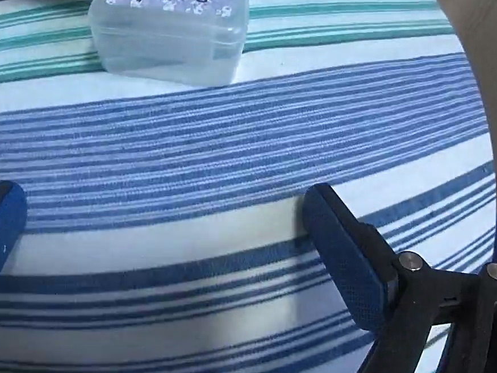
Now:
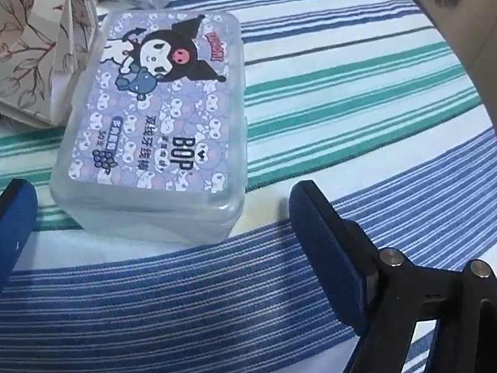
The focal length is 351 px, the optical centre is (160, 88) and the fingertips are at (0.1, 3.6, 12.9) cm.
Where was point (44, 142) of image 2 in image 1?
[76, 10]
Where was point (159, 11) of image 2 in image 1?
out of view
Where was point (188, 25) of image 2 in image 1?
out of view
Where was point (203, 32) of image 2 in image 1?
out of view
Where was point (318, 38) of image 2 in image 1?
out of view
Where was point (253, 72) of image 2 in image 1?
out of view
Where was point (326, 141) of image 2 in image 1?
[314, 28]
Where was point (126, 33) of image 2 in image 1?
out of view
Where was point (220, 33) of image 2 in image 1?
out of view
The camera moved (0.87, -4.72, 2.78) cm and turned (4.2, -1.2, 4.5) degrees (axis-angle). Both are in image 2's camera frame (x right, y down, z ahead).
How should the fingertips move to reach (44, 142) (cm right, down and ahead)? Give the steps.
Same point in image 1: (76, 10)
Lens distortion: small
Without the rotation = (76, 10) rotated by (-4.2, 1.2, -4.5) degrees = (80, 43)
Disparity in y = 43 - 142 = -99 px
Pixels from centre = 43 - 88 = -45 px
Depth = (focal length * move down - pixels from centre * move ahead) / disparity = (351 * (-4.72) - (-45) * 2.78) / (-99) = (-1656.72 - (-125.1)) / (-99) = -1531.62 / (-99) = 15.5 cm
Right of the camera: about -5.4 cm
Down from the camera: about 2.5 cm
Offset = (right, down, depth) - fingertips = (-5.4, 2.5, 15.5) - (0.1, 3.6, 12.9) = (-5.5, -1.1, 2.6) cm
If I closed now, would that point be between the fingertips? no
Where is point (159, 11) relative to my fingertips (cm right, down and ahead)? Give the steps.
Same point in image 1: out of view, so can't triangulate
Depth by eye: about 14.4 cm
Right of the camera = (x - centre x) * depth / focal length = (159 - 160) * 14.4 / 351 = 0.0 cm
Down from the camera = (y - centre y) * depth / focal length = (11 - 88) * 14.4 / 351 = -3.2 cm
Offset = (right, down, depth) - fingertips = (0.0, -3.2, 14.4) - (0.1, 3.6, 12.9) = (-0.1, -6.8, 1.5) cm
If I closed now, would that point be between the fingertips? no
